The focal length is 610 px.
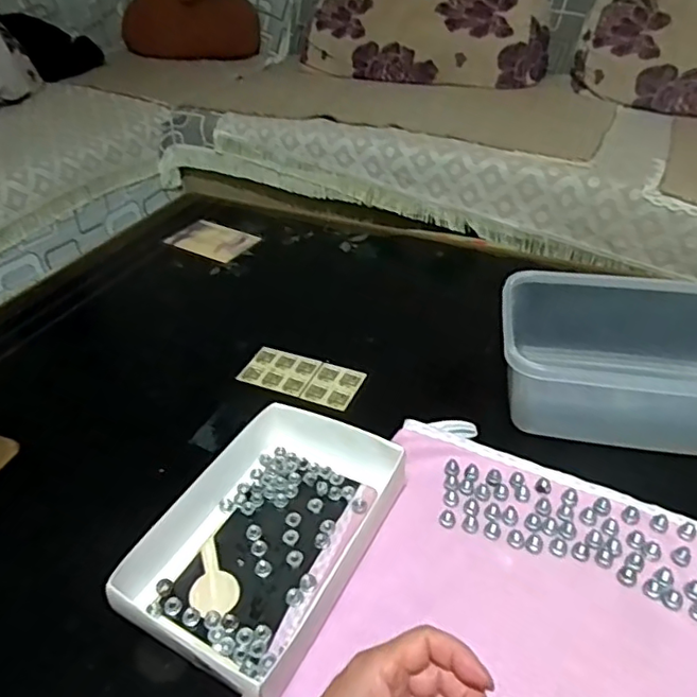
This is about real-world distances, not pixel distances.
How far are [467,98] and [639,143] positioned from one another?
45.6 cm

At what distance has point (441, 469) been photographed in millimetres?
534

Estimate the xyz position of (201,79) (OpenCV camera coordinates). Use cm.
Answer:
(-40.3, -73.5, 160.9)

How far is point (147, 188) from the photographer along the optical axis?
144.7cm

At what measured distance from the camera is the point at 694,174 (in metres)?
1.16

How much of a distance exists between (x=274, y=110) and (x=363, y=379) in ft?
3.78

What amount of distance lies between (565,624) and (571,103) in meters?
1.33

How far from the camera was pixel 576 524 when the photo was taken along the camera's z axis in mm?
490

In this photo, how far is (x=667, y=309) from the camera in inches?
24.24

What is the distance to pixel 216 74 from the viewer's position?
5.332ft

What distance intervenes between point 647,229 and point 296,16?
1217 millimetres

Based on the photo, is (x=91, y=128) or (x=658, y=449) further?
(x=91, y=128)

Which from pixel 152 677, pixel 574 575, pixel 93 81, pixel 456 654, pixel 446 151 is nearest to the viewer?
pixel 456 654

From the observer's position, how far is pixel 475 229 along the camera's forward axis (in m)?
1.29

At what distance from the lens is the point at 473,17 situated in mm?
1516

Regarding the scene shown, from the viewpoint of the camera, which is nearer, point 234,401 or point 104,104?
point 234,401

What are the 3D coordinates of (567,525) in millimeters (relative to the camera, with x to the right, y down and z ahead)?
(167, 134, 489)

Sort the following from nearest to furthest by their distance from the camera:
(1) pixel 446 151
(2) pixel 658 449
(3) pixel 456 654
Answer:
(3) pixel 456 654 < (2) pixel 658 449 < (1) pixel 446 151

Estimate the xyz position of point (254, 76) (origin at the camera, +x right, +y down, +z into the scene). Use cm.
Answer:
(-26.1, -74.9, 163.0)

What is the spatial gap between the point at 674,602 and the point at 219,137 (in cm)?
125.2

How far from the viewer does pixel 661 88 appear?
1394 millimetres

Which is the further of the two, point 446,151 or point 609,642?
point 446,151

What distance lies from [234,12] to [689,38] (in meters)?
1.18
